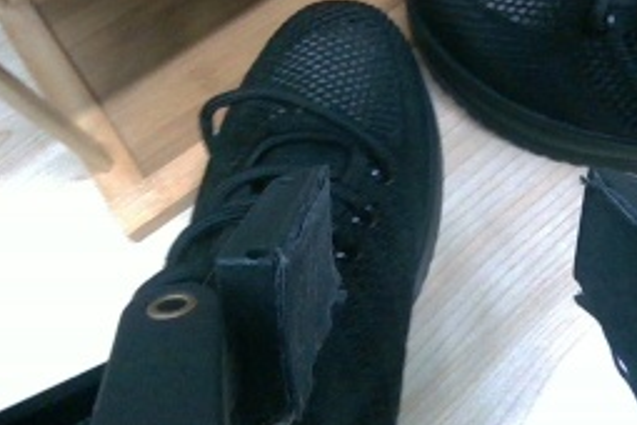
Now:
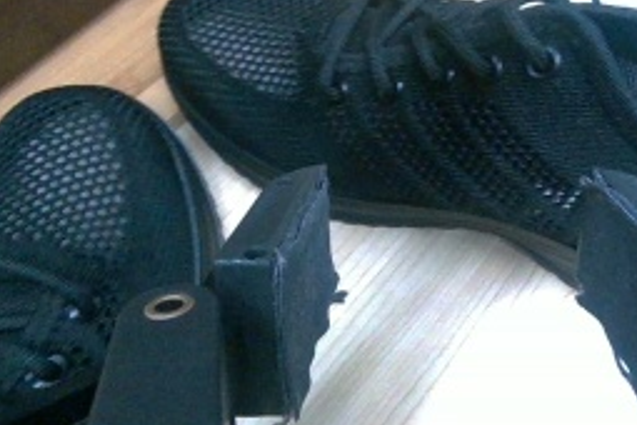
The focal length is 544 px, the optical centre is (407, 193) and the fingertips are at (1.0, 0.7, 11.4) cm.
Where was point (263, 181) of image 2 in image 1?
[479, 107]
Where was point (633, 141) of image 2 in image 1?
out of view
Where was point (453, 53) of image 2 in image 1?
out of view
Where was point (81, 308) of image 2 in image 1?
[381, 169]
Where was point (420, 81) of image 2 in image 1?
out of view
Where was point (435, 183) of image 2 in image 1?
out of view
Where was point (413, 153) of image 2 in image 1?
out of view
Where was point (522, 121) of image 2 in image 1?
out of view
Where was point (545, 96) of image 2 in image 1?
out of view
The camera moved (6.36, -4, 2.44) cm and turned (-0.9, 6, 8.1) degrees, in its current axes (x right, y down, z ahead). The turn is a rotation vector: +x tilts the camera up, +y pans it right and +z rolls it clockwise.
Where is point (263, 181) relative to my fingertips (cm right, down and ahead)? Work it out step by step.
Same point in image 1: (479, 107)
Lens distortion: small
With the camera's turn undone = (479, 107) rotated by (0.9, -6, -8.1) degrees = (409, 94)
Parallax in x = 409 - 263 = 146 px
Pixels from centre = 409 - 407 = 2 px
Depth = (focal length × move right - pixels from centre × move ahead) / parallax = (544 × 6.36 - 2 × 2.44) / 146 = (3459.84 - 4.88) / 146 = 3454.96 / 146 = 23.7 cm
Right of the camera = (x - centre x) × depth / focal length = (263 - 407) × 23.7 / 544 = -6.3 cm
Down from the camera = (y - centre y) × depth / focal length = (181 - 193) × 23.7 / 544 = -0.5 cm
Offset = (right, down, depth) - fingertips = (-6.3, -0.5, 23.7) - (1.0, 0.7, 11.4) = (-7.3, -1.2, 12.3) cm
Between the fingers? no
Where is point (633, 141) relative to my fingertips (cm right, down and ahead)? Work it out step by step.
Same point in image 1: out of view, so can't triangulate
Depth by eye ≈ 14.6 cm
Right of the camera = (x - centre x) × depth / focal length = (633 - 407) × 14.6 / 544 = 6.1 cm
Down from the camera = (y - centre y) × depth / focal length = (141 - 193) × 14.6 / 544 = -1.4 cm
Offset = (right, down, depth) - fingertips = (6.1, -1.4, 14.6) - (1.0, 0.7, 11.4) = (5.1, -2.1, 3.2) cm
Between the fingers? no
